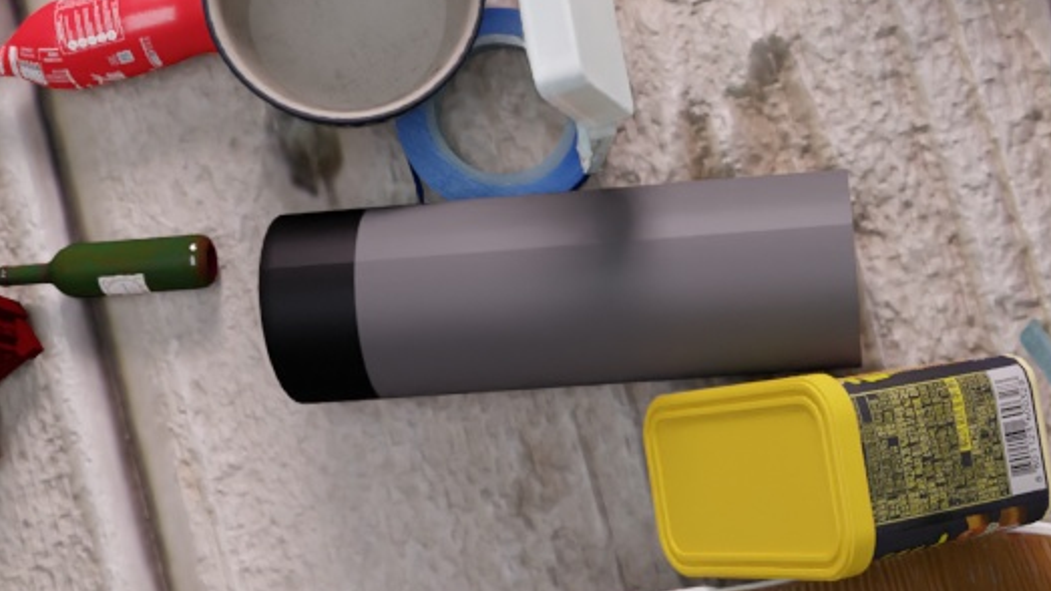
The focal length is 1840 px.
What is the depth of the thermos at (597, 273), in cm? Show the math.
Opposite edges: (260, 315), (859, 269)
Real span across the view ≈ 25.2 cm
Span in the image = √((859 - 260)² + (315 - 269)²) = 601 px
Depth = focal length × real span / span in the image = 1840 × 25.2 / 601 = 77.2 cm
